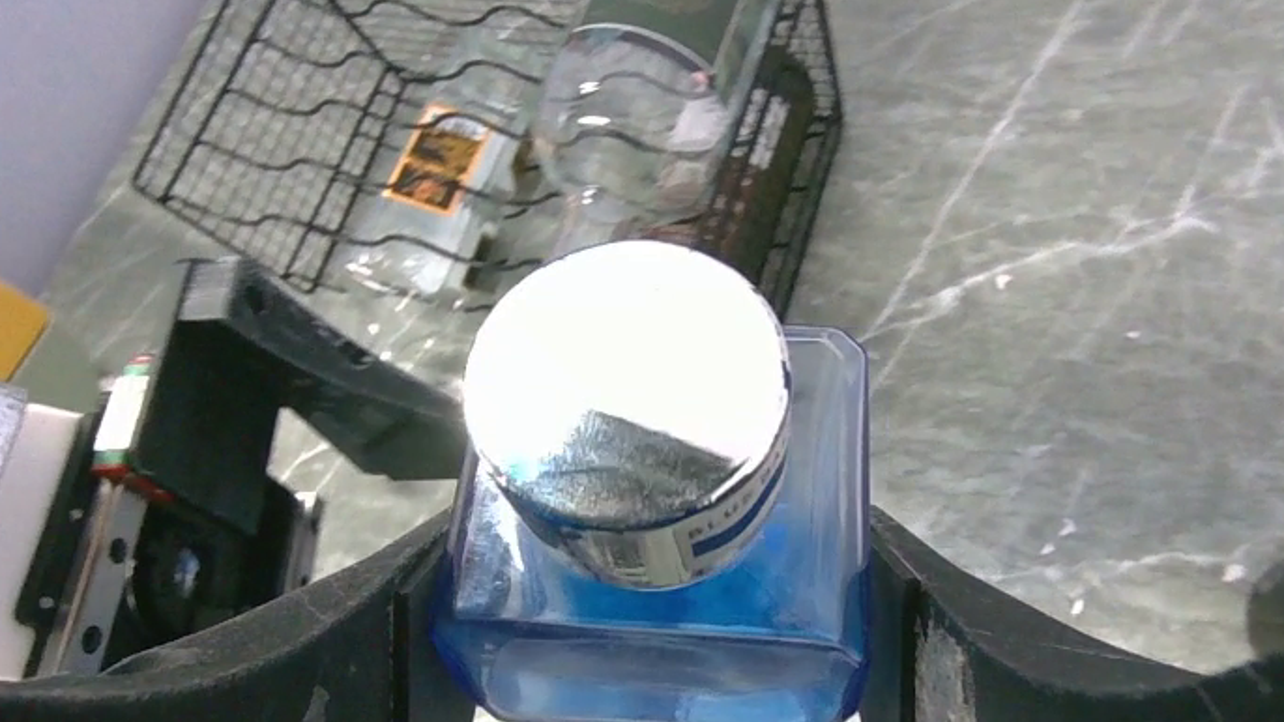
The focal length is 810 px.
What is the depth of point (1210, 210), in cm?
45.7
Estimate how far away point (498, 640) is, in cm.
10.8
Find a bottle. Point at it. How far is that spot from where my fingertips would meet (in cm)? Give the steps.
Where the fingertips would meet: at (673, 517), depth ≈ 14.9 cm
Bottle: at (648, 605), depth ≈ 10.4 cm
Ahead = object depth − fingertip depth = 10.4 − 14.9 = -4.5 cm
Right of the fingertips ≈ -0.2 cm
Down from the fingertips ≈ 0.6 cm
Straight-line distance = √(ahead² + right² + down²) = √((-4.5)² + (-0.2)² + 0.6²) = 4.5 cm
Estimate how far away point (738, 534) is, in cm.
9.8
